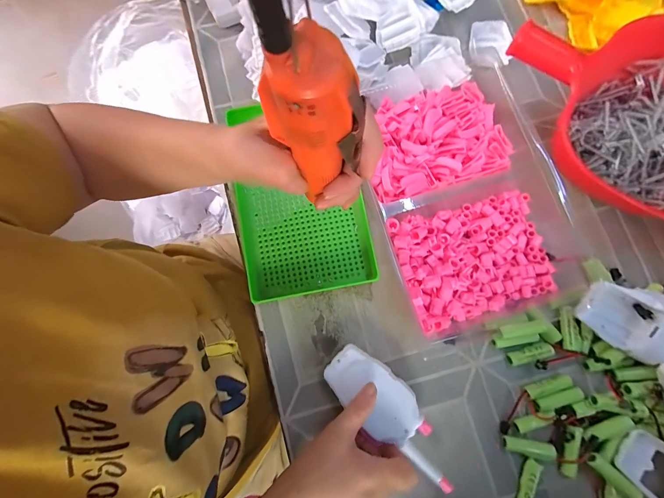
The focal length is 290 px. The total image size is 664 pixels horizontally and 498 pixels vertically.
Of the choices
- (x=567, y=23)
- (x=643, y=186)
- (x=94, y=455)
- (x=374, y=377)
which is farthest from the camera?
(x=567, y=23)

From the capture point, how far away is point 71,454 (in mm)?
160

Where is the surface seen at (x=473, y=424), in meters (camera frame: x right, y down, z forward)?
(0.162, 0.201, 0.331)

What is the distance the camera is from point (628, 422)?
308mm

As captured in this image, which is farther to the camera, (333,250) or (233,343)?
(333,250)

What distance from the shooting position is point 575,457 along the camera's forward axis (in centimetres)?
31.0

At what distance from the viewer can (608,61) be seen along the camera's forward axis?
339 millimetres

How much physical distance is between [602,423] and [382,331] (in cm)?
25.6

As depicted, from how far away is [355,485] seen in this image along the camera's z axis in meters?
0.25

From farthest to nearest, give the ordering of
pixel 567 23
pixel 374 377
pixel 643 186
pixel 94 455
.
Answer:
pixel 567 23
pixel 643 186
pixel 374 377
pixel 94 455

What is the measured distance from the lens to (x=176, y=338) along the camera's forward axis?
0.24m

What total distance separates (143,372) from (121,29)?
1241mm

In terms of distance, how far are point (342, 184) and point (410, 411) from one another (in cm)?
24.6

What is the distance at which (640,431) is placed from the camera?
306 mm

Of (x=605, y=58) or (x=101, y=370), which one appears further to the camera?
(x=605, y=58)

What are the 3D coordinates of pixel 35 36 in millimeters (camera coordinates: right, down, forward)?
(-1409, -1012, 1378)

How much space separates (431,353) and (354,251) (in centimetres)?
15.3

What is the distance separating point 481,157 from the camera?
340mm

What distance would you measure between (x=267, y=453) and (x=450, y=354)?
295 millimetres

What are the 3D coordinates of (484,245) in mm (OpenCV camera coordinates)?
(185, -4, 352)

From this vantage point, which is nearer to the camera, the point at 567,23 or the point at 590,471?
the point at 590,471

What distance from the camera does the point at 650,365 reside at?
31.3cm

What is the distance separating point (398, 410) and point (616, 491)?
0.25m
